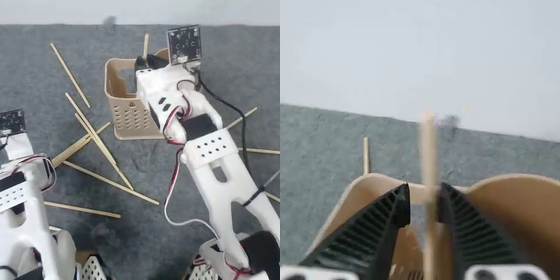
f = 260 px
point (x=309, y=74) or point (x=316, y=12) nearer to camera point (x=316, y=12)
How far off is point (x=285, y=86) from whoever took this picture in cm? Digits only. 53
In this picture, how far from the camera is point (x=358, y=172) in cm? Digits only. 37
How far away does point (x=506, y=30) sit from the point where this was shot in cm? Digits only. 31
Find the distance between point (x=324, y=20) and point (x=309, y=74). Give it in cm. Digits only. 13
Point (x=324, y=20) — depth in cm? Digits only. 38
